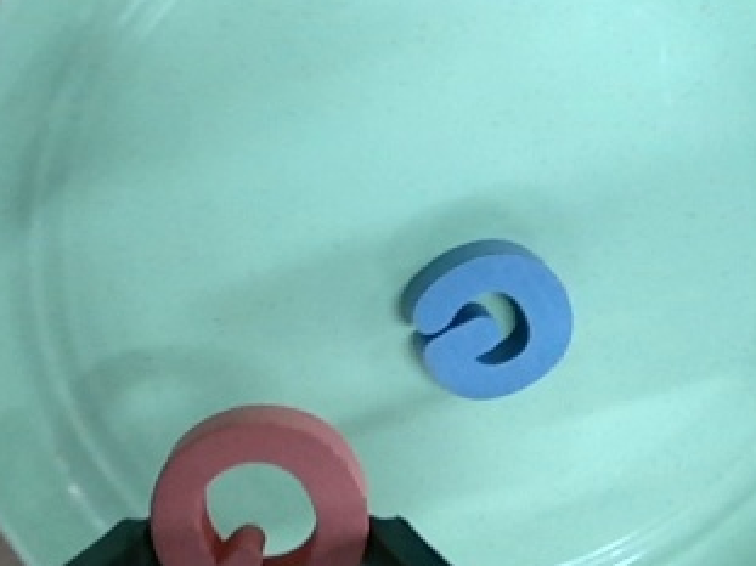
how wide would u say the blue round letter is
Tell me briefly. Maybe 3 cm.
